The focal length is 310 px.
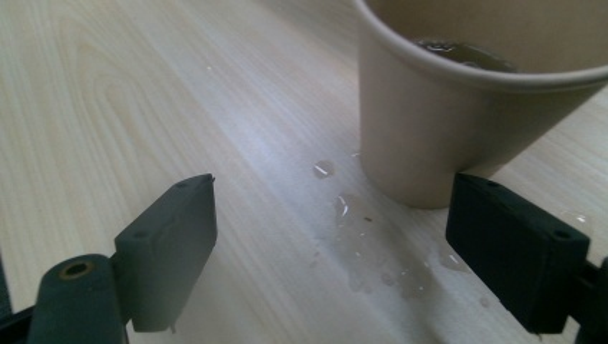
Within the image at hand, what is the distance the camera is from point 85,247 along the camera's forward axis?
13.3 cm

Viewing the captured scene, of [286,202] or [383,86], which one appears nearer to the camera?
[383,86]

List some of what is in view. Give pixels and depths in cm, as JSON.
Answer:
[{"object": "paper cup", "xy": [461, 101], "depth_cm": 6.6}]

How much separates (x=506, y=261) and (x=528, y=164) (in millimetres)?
86

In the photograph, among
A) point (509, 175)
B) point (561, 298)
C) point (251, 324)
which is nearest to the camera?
point (561, 298)

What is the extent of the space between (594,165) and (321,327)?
134 millimetres

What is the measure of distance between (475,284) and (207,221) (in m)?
0.10

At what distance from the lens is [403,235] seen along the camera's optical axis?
0.410ft

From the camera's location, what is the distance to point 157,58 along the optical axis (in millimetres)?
192

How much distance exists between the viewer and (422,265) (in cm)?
11.8

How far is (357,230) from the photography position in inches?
5.01

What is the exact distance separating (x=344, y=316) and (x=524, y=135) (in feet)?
0.27

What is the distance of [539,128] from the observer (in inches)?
2.89

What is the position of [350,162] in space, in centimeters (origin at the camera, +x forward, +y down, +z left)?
(14.4, -0.4, -2.2)

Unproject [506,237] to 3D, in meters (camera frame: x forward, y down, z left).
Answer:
(0.071, 0.015, -0.047)

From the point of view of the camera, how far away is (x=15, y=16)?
0.23 m

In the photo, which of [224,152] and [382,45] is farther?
[224,152]

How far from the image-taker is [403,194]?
12.4 cm
